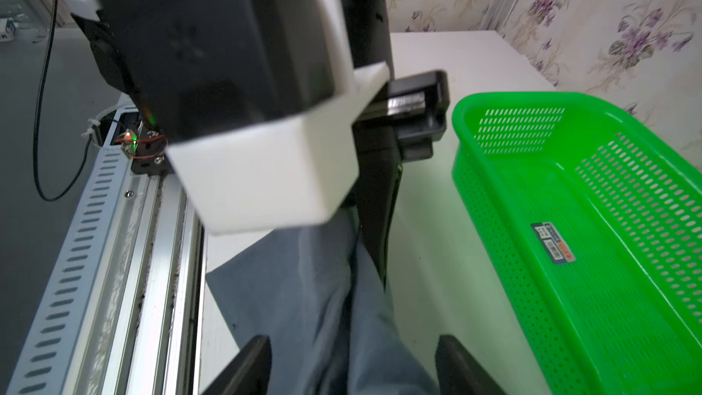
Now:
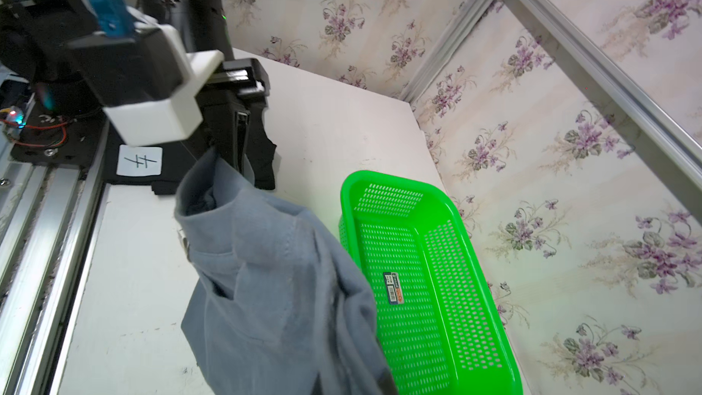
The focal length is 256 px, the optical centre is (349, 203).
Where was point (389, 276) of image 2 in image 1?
[541, 228]
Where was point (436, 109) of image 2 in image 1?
[537, 20]
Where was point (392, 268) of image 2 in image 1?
[542, 219]
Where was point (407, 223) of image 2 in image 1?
[543, 159]
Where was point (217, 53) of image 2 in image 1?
moved
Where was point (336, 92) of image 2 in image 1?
[405, 43]
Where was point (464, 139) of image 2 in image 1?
[596, 35]
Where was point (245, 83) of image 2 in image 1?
moved
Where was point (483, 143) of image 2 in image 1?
[635, 24]
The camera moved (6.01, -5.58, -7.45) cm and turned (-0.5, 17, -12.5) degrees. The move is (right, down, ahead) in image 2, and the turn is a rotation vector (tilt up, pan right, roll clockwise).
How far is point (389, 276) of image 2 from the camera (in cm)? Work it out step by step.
Match in image 1: (541, 228)
Lens distortion: small
With the camera's turn undone = (541, 228) rotated by (0.5, -17, 12.5) degrees = (434, 250)
Shift in x = 434 - 389 = 45 px
Pixels from centre = 434 - 349 = 85 px
Depth = (focal length * move right - pixels from centre * move ahead) / shift = (256 * 6.01 - 85 * (-7.45)) / 45 = (1538.56 - (-633.25)) / 45 = 2171.81 / 45 = 48.3 cm
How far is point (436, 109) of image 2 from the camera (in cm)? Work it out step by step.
Match in image 1: (537, 20)
Lens distortion: small, but non-square pixels can throw off triangulation
Depth ~ 80.2 cm
